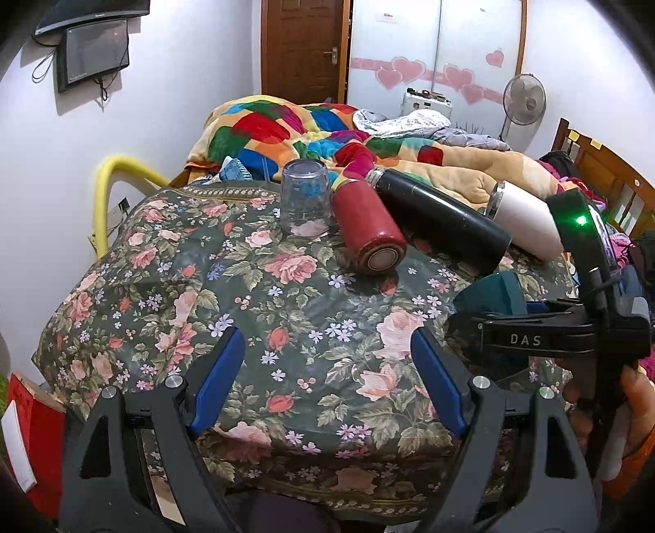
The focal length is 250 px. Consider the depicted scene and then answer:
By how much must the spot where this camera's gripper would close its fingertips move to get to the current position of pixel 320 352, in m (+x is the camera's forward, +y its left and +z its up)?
(0.086, 0.007, -0.045)

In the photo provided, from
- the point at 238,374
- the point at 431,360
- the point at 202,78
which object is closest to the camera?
the point at 431,360

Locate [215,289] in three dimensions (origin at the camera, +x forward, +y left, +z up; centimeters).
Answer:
(26.1, 12.6, -2.8)

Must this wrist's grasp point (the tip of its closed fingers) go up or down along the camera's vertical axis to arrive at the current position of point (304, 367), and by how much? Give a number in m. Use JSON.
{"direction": "down", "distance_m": 0.056}

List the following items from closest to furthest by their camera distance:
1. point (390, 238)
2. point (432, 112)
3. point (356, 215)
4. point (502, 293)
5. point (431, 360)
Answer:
point (431, 360), point (502, 293), point (390, 238), point (356, 215), point (432, 112)

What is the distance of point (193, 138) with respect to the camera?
148.1cm

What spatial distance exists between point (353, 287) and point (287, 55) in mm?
2825

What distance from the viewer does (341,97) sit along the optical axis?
5.819 feet

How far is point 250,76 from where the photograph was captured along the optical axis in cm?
206.6

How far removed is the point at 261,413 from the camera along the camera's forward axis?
6.91 inches

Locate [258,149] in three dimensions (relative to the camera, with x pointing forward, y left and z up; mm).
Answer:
(602, 184, 304)

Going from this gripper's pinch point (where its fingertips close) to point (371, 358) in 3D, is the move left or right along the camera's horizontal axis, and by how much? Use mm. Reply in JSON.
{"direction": "right", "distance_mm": 39}

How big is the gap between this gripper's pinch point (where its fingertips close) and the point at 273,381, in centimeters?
10.4

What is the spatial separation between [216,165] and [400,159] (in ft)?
1.899

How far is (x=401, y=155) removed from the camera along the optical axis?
72.3 cm

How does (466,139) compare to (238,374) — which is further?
(466,139)

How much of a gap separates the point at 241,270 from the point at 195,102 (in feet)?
5.956

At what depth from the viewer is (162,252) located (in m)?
0.328

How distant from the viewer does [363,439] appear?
0.535 feet

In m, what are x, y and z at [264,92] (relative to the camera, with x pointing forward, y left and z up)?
(2.279, 0.712, 1.918)

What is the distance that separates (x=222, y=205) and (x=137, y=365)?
408 mm

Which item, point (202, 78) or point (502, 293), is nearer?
point (502, 293)

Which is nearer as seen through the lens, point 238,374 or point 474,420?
point 474,420

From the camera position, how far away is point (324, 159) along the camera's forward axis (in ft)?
2.420

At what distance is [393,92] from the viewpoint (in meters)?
1.691

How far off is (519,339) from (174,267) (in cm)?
38.3

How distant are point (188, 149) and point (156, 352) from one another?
1.704 metres
